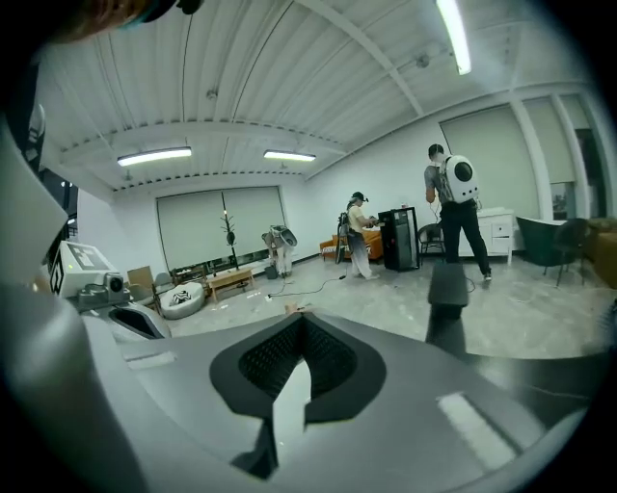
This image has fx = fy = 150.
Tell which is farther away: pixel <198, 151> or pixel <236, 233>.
Probably pixel <236, 233>.

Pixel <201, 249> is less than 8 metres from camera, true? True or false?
true

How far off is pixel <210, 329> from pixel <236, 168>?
The distance is about 3.43 metres.

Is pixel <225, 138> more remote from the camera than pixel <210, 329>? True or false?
true

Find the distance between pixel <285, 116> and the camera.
Around 1.83 metres.

